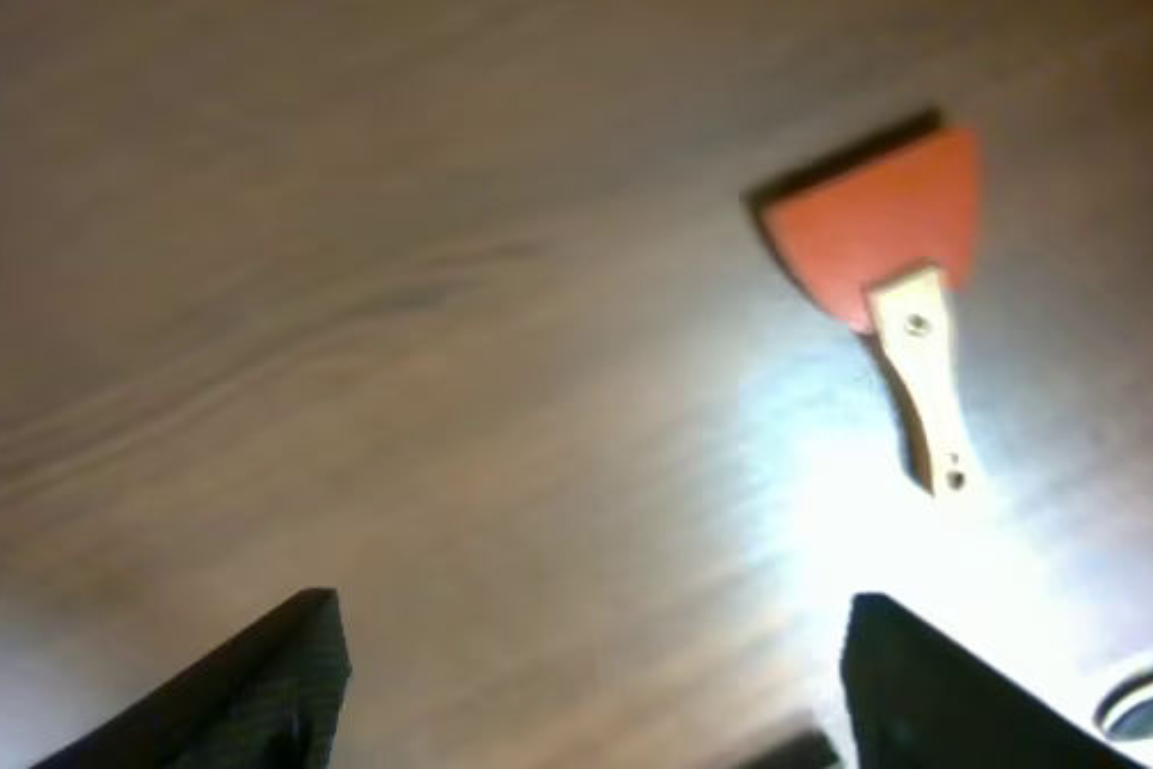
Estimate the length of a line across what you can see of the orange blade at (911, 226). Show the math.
Physical span: about 9.1 cm
Edges: (794, 278), (978, 198)
Span in the image = sqrt((978 - 794)^2 + (278 - 198)^2) = 201 px
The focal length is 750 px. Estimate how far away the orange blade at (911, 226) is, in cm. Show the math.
Distance = focal length * physical span / span in the image = 750 * 9.1 / 201 = 34.0 cm
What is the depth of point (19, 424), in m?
0.303
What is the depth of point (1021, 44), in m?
0.328
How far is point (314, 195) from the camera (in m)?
0.298
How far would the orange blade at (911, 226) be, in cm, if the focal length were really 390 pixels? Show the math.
Distance = focal length * physical span / span in the image = 390 * 9.1 / 201 = 17.7 cm
